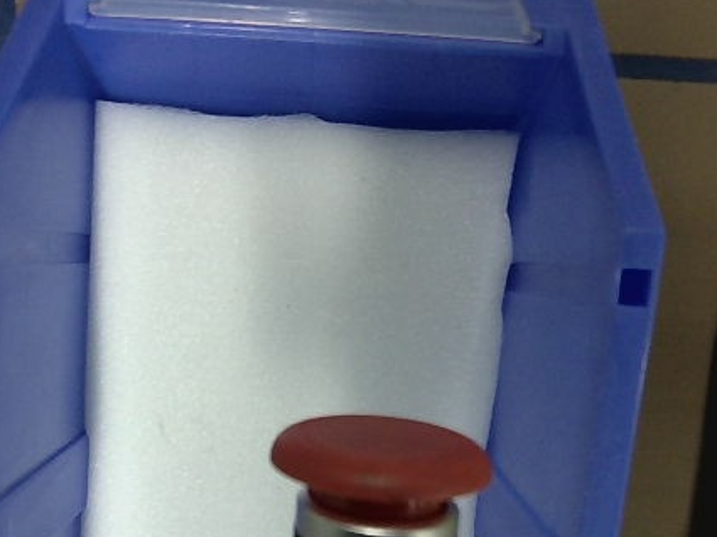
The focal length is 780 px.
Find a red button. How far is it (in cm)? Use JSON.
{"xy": [370, 466], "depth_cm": 12.9}
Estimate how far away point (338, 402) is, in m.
0.329
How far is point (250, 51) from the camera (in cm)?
28.1
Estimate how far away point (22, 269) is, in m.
0.257
